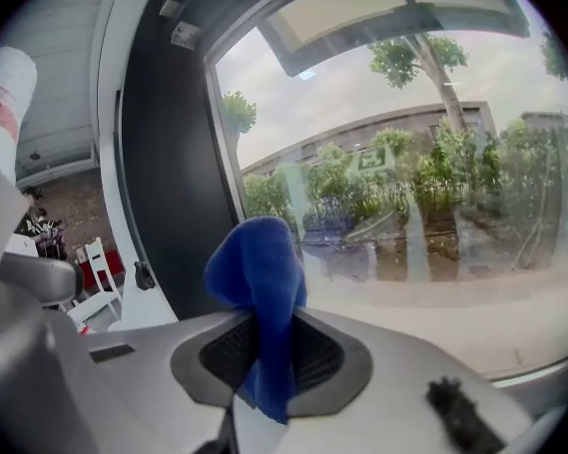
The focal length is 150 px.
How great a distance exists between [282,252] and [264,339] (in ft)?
0.19

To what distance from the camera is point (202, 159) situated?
172mm

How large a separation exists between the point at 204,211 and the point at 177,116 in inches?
5.18

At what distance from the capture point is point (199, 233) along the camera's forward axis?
0.599 ft

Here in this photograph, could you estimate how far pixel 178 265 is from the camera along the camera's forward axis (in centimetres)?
17.6

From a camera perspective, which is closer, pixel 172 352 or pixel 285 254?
pixel 172 352

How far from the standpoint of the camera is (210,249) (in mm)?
192

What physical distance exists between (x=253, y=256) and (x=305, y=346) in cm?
6.4

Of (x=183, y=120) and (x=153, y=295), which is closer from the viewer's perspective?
(x=183, y=120)

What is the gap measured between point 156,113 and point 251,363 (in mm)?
273

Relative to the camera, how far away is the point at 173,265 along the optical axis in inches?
6.81

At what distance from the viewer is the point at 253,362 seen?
0.08 m

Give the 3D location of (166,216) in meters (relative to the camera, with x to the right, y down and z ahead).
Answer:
(-0.149, -0.015, 0.160)

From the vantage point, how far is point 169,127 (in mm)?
138

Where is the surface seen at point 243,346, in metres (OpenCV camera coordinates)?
(-0.024, 0.072, 0.074)

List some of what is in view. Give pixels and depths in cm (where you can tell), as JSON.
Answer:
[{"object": "glass", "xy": [423, 206]}, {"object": "blue cloth", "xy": [260, 295], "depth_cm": 8.8}]

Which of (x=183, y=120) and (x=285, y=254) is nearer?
(x=285, y=254)

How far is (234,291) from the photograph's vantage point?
103mm
